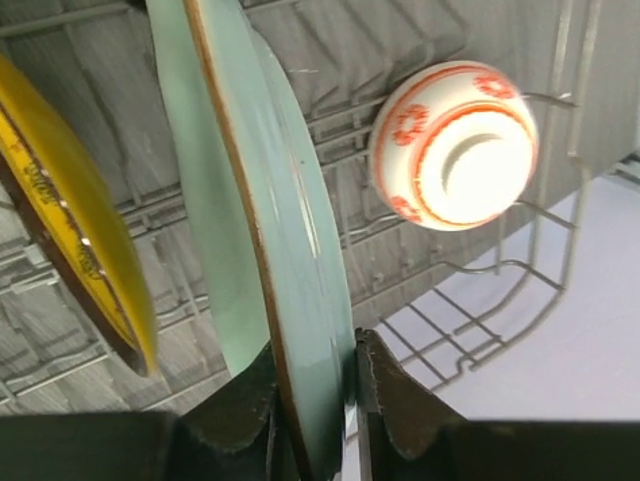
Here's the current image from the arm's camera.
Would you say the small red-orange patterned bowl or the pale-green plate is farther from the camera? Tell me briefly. Farther: the small red-orange patterned bowl
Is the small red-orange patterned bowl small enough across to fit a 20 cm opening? Yes
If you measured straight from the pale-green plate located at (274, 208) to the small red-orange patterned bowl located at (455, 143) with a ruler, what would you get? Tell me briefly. Roughly 24 cm.
